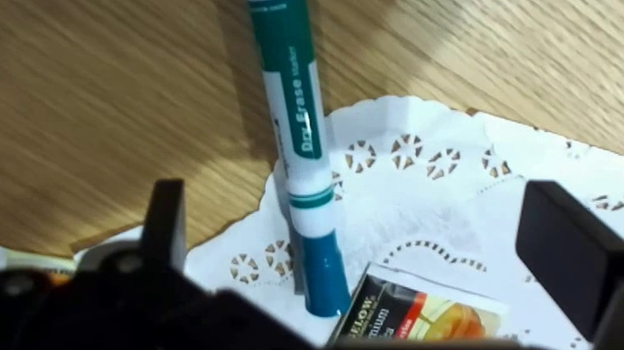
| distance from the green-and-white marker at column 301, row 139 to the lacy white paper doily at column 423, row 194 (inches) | 2.4 |
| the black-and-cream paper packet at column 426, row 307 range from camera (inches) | 10.6 |
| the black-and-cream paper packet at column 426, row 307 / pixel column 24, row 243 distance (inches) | 6.5 |
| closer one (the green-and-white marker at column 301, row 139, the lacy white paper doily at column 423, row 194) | green-and-white marker |
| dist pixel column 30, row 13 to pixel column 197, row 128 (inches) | 2.7 |
